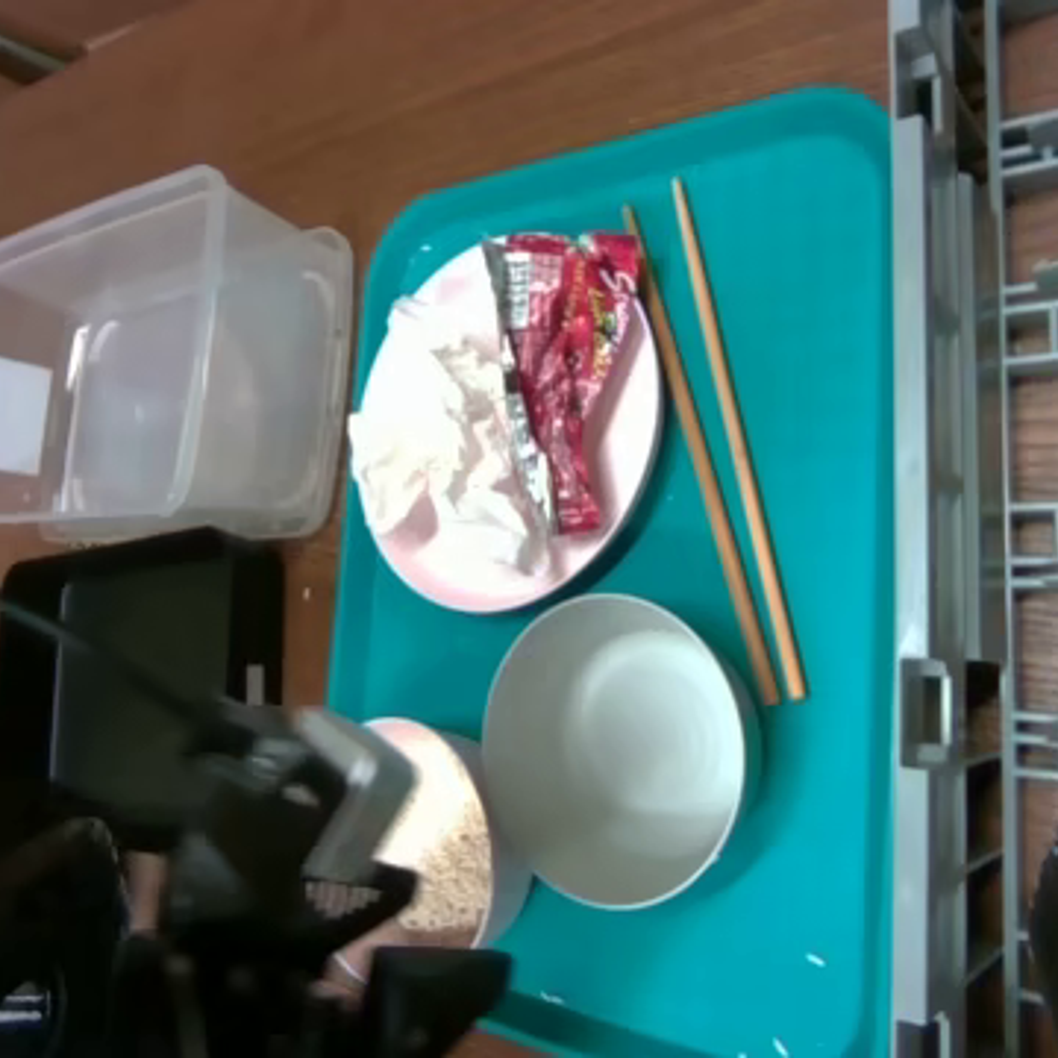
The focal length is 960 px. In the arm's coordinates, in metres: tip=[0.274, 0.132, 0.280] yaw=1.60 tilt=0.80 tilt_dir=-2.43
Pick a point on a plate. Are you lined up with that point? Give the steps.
Plate: pixel (468, 586)
Spot straight below the gripper: (1017, 738)
Error right in the image ~ -0.242 m
Error up in the image ~ 0.064 m
Image right, in the arm's axes = (cos(yaw), sin(yaw)) = (cos(1.60), sin(1.60)) = (-0.029, 1.000)
Image up, in the arm's axes = (-sin(yaw), cos(yaw)) = (-1.000, -0.029)
Move = error right * image right + error up * image up = -0.242 * (-0.029, 1.000) + 0.064 * (-1.000, -0.029) = (-0.057, -0.244) m
Target = tip + move = (0.274, 0.132) + (-0.057, -0.244) = (0.217, -0.112) m
Length of the move = sqrt((-0.057)**2 + (-0.244)**2) = 0.251 m
Lined up (within 0.02 m)? 0.251 >= 0.02, so no
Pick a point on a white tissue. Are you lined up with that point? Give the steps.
White tissue: pixel (427, 439)
Spot straight below the gripper: (1017, 738)
Error right in the image ~ -0.266 m
Error up in the image ~ 0.140 m
Image right, in the arm's axes = (cos(yaw), sin(yaw)) = (cos(1.60), sin(1.60)) = (-0.029, 1.000)
Image up, in the arm's axes = (-sin(yaw), cos(yaw)) = (-1.000, -0.029)
Move = error right * image right + error up * image up = -0.266 * (-0.029, 1.000) + 0.140 * (-1.000, -0.029) = (-0.132, -0.270) m
Target = tip + move = (0.274, 0.132) + (-0.132, -0.270) = (0.142, -0.138) m
Length of the move = sqrt((-0.132)**2 + (-0.270)**2) = 0.301 m
Lined up (within 0.02 m)? 0.301 >= 0.02, so no
